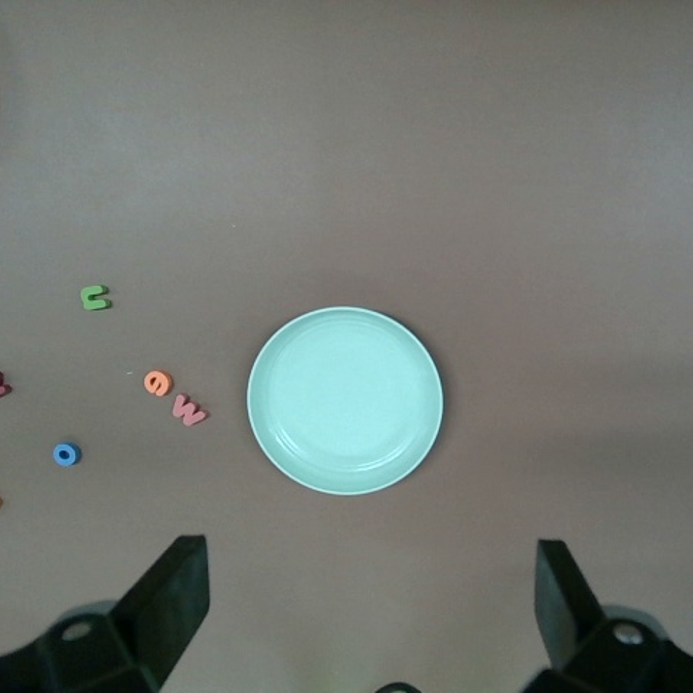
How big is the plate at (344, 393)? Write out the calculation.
True span ≈ 19.8 cm
Opposite edges: (247, 400), (442, 400)
Span in the image = 442 − 247 = 195 px
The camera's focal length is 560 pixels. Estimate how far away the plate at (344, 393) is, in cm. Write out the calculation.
Depth = focal length × true span / span in the image = 560 × 19.8 / 195 = 56.9 cm
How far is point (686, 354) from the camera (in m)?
0.58
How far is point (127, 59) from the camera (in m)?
0.53
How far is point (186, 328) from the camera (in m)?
0.58
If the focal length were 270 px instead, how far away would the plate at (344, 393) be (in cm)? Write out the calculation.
Depth = focal length × true span / span in the image = 270 × 19.8 / 195 = 27.4 cm
